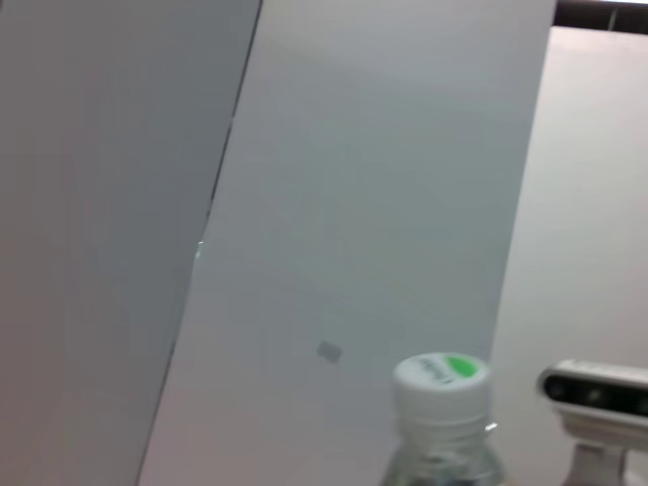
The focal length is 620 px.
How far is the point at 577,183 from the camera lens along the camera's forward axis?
246.5 cm

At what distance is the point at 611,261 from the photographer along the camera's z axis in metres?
2.439

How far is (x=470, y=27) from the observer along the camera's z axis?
0.862 m

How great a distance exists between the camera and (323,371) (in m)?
0.807

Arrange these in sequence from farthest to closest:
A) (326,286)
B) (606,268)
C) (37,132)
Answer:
(606,268) → (326,286) → (37,132)

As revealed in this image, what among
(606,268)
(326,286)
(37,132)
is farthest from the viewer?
(606,268)

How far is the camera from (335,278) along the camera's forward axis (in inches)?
32.41

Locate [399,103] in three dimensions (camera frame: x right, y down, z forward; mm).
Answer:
(113, -197, 853)

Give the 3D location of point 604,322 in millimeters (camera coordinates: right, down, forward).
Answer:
(1124, 298, 2435)

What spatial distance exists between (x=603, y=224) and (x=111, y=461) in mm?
2223

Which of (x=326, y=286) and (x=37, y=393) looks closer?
(x=37, y=393)

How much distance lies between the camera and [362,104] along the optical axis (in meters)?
0.856

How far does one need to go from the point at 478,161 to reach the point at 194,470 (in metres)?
0.551

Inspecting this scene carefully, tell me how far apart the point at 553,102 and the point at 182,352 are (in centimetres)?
216.4

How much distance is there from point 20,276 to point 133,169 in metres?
0.177

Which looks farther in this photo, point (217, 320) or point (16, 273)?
point (217, 320)

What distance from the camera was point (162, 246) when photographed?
738 mm

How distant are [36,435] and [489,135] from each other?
2.121 feet

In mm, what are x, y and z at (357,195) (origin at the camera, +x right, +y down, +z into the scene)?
(55, -69, 838)

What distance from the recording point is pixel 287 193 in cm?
84.3

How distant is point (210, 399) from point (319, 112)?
41.4cm

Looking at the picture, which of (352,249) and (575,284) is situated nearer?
(352,249)

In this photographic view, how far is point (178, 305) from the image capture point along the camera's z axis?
0.812 metres
